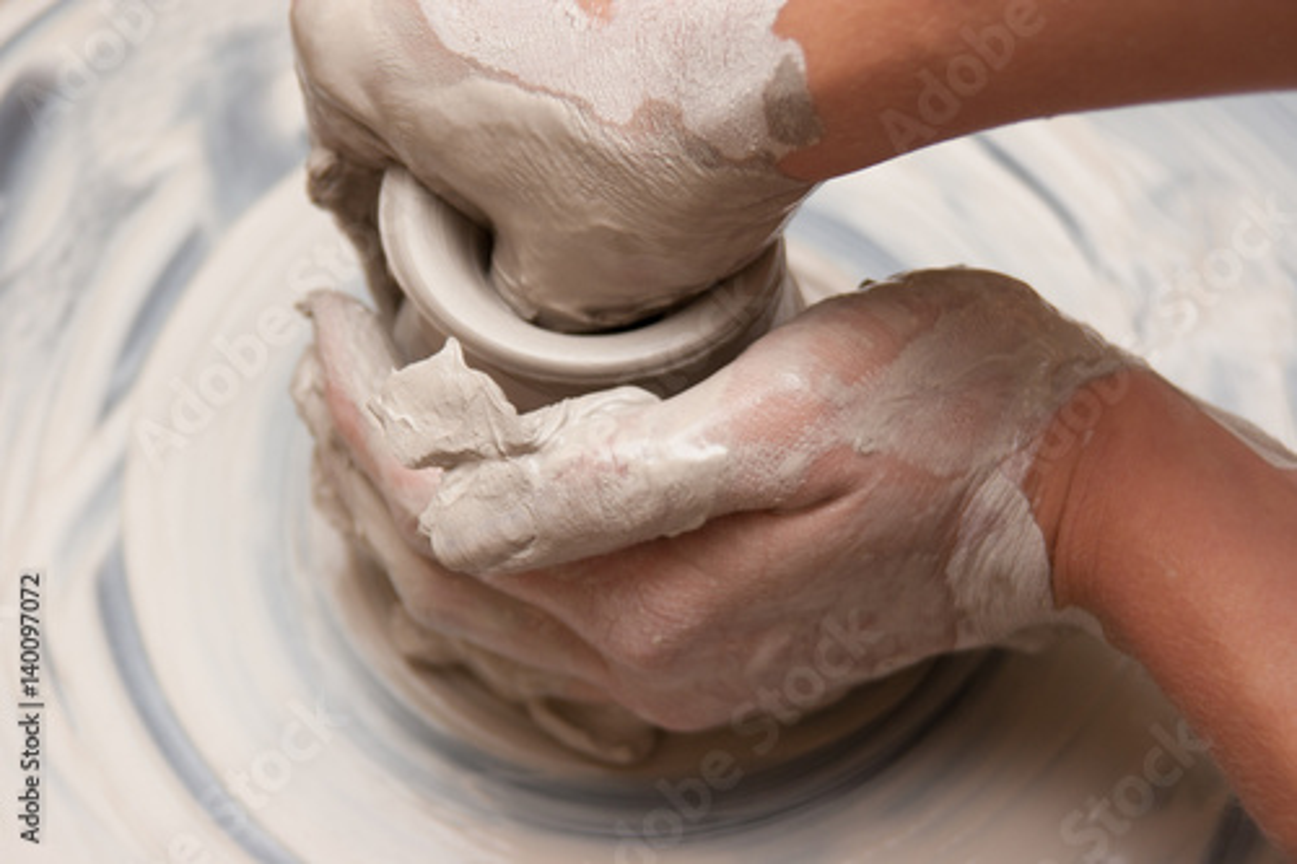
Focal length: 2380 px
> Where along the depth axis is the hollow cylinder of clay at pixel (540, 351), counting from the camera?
It's about 43.3 cm away.
